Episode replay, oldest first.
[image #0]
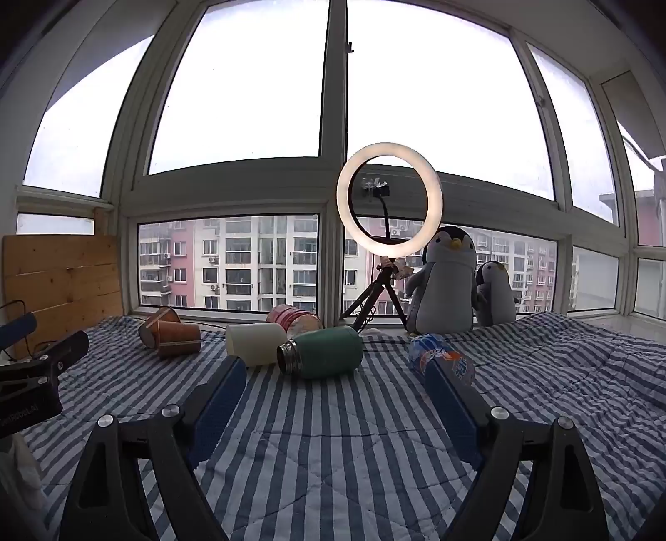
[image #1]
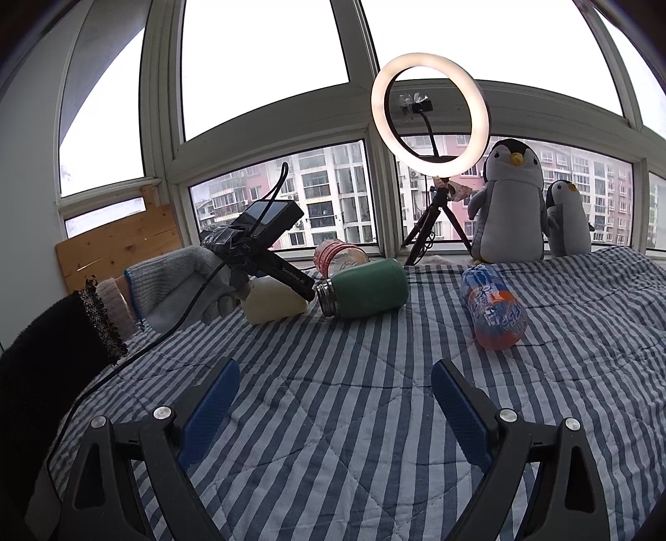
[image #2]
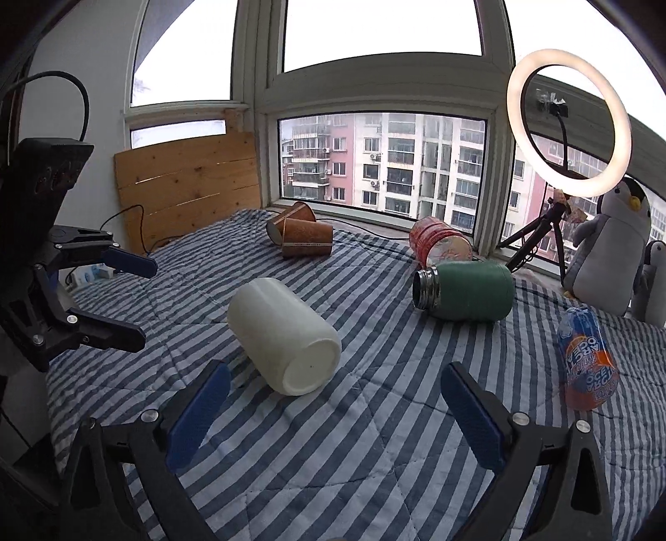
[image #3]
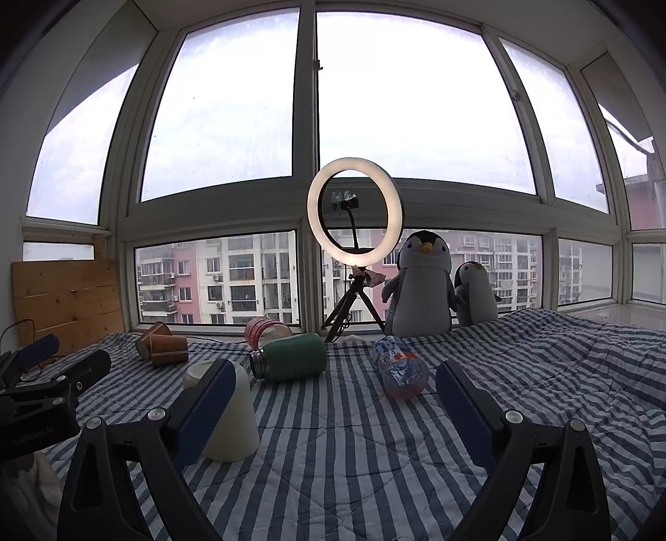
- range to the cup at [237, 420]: 21.7 cm
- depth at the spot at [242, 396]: 22.6 cm
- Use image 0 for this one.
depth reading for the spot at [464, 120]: 65.7 cm
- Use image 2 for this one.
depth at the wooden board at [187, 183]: 58.2 cm
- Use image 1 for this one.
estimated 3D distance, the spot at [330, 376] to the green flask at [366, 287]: 13.8 cm
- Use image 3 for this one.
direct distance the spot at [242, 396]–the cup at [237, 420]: 2.6 cm
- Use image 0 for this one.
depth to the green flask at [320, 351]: 37.3 cm
